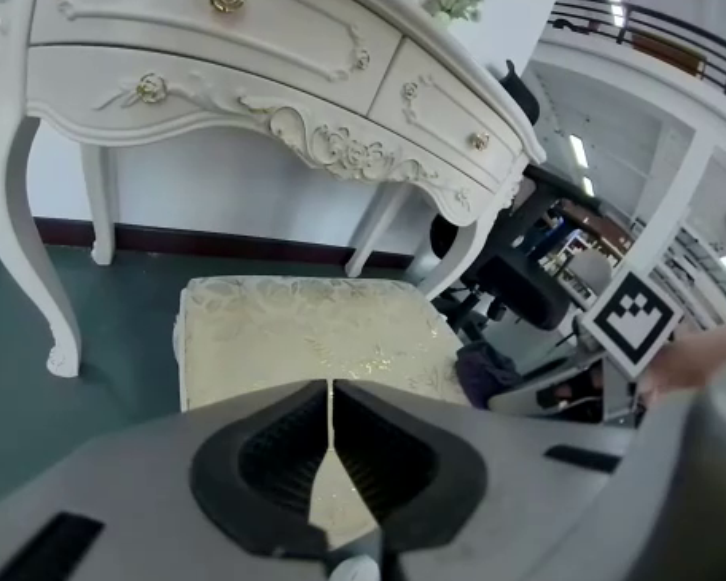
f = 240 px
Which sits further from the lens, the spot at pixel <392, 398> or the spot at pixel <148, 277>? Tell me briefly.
The more distant is the spot at pixel <148, 277>.

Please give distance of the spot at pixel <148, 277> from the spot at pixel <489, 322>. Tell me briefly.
1.574 meters

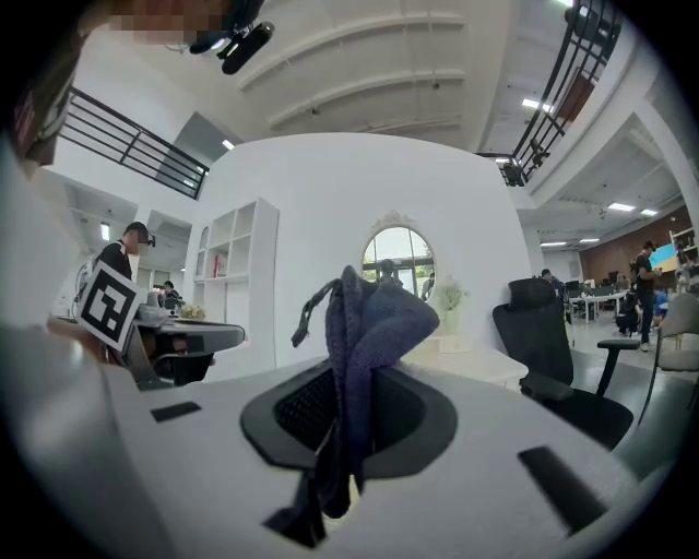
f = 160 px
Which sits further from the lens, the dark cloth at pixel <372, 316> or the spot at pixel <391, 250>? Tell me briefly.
The more distant is the spot at pixel <391, 250>.

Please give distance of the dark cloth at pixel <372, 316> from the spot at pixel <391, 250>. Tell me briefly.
0.996 meters

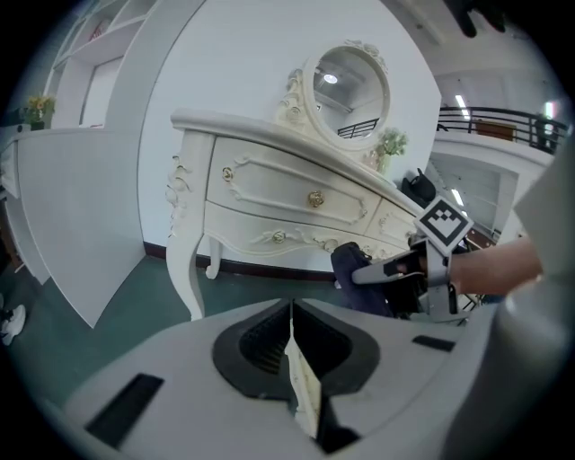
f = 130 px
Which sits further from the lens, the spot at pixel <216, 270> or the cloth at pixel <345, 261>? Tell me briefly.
The more distant is the spot at pixel <216, 270>.

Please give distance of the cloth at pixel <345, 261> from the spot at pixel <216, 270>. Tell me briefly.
0.737 meters

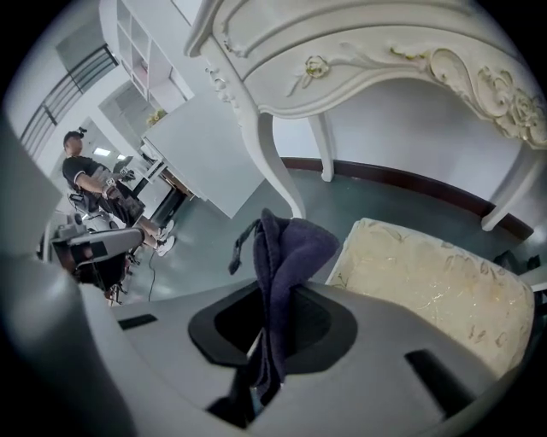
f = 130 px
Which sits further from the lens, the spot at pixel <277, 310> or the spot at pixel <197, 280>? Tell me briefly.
The more distant is the spot at pixel <197, 280>.

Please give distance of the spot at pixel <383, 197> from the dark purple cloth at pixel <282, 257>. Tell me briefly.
0.724 meters

